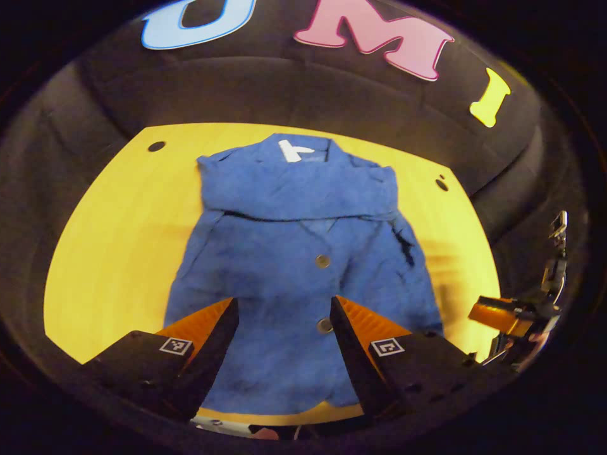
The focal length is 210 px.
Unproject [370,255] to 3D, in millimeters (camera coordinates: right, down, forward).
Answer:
(106, 49, 303)

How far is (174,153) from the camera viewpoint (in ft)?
1.262

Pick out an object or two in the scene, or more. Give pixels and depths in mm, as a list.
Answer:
- shirt (300, 272): 275 mm

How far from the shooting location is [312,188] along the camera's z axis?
36.8 cm

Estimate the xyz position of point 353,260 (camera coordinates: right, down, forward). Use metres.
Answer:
(0.076, 0.057, 0.298)

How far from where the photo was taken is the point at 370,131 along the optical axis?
499 mm

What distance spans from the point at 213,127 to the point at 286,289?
516 millimetres

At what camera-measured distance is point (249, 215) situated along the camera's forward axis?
1.014 feet

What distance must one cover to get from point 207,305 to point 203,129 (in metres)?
0.512

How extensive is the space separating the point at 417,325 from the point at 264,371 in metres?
0.237

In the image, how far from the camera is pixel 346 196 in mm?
374

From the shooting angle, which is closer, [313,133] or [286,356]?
[286,356]

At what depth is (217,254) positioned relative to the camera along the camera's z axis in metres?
0.269

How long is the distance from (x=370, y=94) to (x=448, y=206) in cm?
38.6

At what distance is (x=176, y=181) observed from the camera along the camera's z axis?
13.43 inches

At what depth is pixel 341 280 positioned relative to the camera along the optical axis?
277 millimetres

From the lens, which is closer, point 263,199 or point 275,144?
point 263,199

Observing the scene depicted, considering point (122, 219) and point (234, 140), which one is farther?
point (234, 140)
